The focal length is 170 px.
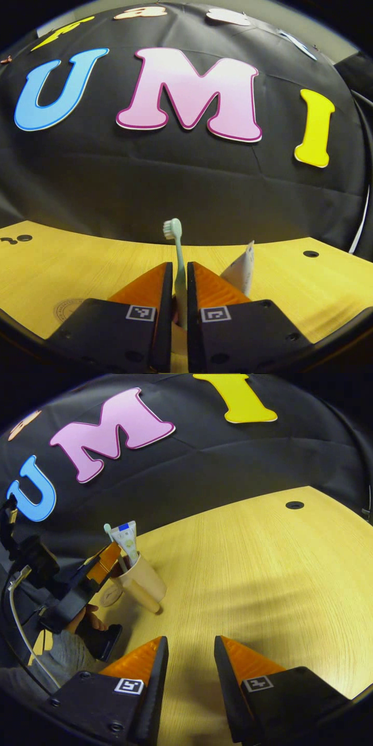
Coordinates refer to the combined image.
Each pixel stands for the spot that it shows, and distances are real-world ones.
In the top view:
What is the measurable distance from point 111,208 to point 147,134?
215 mm

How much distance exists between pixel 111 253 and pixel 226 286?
32.6cm

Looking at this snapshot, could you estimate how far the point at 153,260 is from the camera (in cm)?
32.9

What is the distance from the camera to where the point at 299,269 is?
0.842 ft

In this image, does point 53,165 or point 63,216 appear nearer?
point 53,165

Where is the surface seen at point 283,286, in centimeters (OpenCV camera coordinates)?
(17.6, 20.0, 20.6)

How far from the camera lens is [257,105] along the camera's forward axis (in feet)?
1.164

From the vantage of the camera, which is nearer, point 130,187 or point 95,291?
point 95,291

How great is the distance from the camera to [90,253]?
0.306m

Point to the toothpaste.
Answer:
(242, 269)

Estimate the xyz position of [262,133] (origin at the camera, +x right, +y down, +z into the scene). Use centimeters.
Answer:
(19.0, -15.1, 36.5)

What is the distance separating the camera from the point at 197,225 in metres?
0.400

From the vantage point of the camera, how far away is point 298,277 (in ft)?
0.744

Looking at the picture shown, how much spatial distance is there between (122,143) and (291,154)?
430 mm

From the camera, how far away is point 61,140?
0.317 m

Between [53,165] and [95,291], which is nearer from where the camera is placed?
[95,291]

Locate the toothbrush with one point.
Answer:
(178, 254)

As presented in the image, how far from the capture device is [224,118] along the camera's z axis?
0.351 m

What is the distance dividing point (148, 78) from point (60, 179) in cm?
36.5
